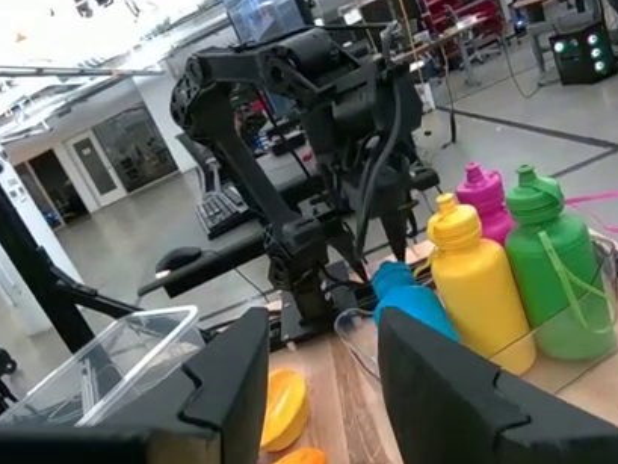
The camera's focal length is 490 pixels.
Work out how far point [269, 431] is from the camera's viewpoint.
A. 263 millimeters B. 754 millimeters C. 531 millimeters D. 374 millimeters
C.
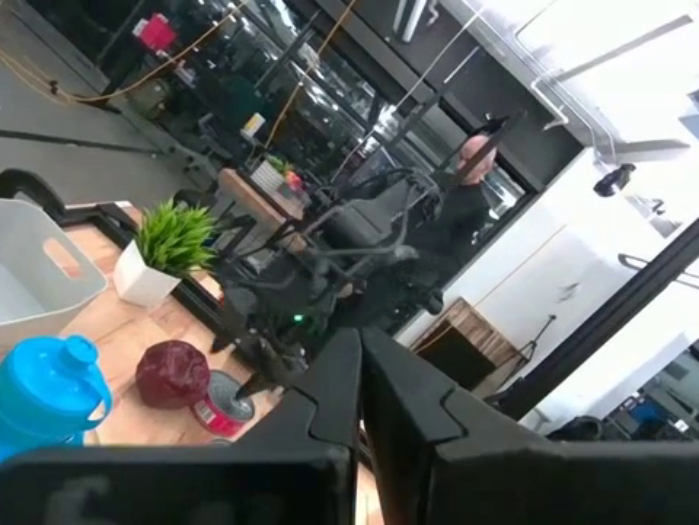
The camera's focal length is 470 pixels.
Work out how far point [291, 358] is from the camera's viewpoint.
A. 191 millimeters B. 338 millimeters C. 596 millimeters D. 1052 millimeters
C.
